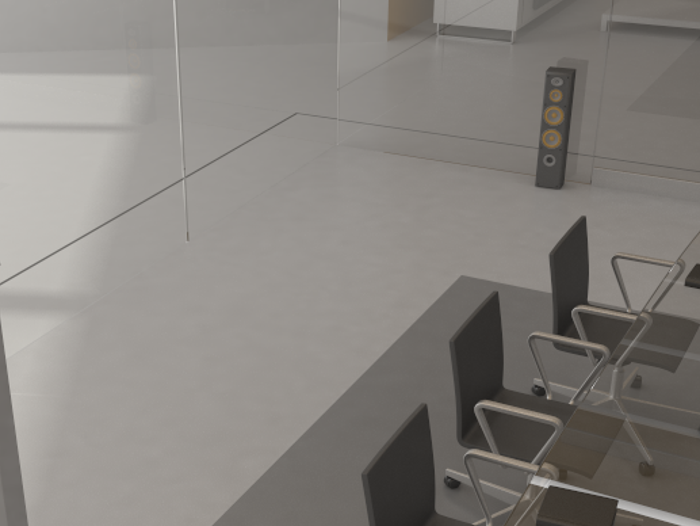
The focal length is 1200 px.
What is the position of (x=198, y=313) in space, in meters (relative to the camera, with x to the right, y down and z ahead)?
(-0.75, 0.25, 5.88)

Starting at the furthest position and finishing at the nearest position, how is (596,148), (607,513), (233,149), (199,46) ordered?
1. (596,148)
2. (233,149)
3. (199,46)
4. (607,513)

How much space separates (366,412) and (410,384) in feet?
1.03

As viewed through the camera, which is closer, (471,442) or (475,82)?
(471,442)

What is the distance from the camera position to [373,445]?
482cm

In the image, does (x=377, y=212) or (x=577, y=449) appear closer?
(x=577, y=449)

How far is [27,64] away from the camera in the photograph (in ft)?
17.0

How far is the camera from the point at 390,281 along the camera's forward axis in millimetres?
6250

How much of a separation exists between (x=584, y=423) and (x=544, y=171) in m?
3.96

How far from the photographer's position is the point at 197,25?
638 cm

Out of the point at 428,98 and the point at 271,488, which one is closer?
the point at 271,488

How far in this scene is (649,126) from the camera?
7.25m

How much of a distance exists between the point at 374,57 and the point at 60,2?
2.92 m

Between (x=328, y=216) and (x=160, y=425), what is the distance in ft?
7.93

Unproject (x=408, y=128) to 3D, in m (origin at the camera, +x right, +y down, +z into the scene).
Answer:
(0.37, -0.87, 7.94)

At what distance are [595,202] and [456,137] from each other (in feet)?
3.37

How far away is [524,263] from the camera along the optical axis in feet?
21.2

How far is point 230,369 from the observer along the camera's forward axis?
5.37 metres

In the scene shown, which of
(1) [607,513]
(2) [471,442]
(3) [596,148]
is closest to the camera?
(1) [607,513]

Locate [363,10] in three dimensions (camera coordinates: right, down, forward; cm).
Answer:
(7, -159, 777)

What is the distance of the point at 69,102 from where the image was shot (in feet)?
18.1

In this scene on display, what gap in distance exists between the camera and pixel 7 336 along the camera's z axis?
5.39m

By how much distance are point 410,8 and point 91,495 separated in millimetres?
4225
